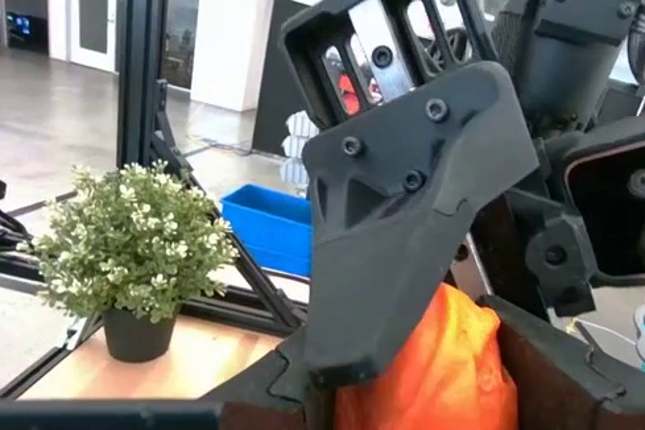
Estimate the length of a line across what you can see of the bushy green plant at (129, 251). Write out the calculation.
True size ≈ 14.2 cm
Endpoints: (122, 168), (136, 316)
Size in pixels = √((136 - 122)² + (316 - 168)²) = 149 px
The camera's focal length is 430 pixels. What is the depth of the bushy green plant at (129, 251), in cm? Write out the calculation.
Depth = focal length × true size / size in pixels = 430 × 14.2 / 149 = 41.0 cm
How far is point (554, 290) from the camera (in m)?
0.14
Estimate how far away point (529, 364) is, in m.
0.08
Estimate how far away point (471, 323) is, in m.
0.08
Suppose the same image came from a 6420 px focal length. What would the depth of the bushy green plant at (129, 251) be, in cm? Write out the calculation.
Depth = focal length × true size / size in pixels = 6420 × 14.2 / 149 = 611.8 cm
